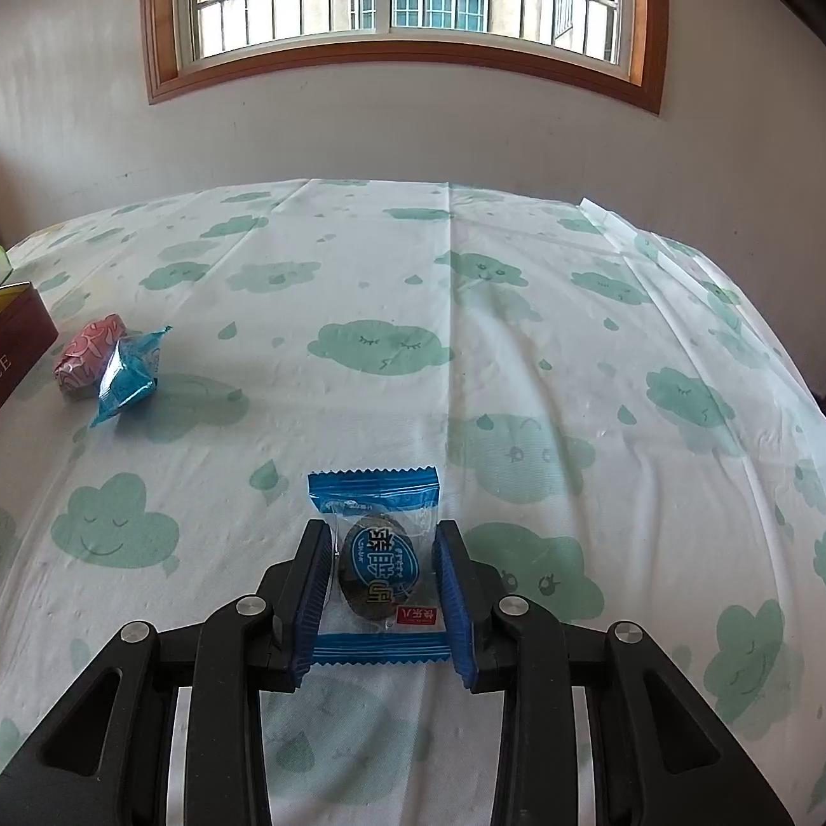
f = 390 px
[INFO] the dark round snack at (379, 566) real width (millimeters): 23
[INFO] range the dark round snack at (379, 566) to the blue packet at (128, 380) (millimeters): 142
[INFO] the dark round snack at (379, 566)/the blue packet at (128, 380) closer to camera: dark round snack
[INFO] distance from camera to the pink snack at (82, 363) (millimeters): 166
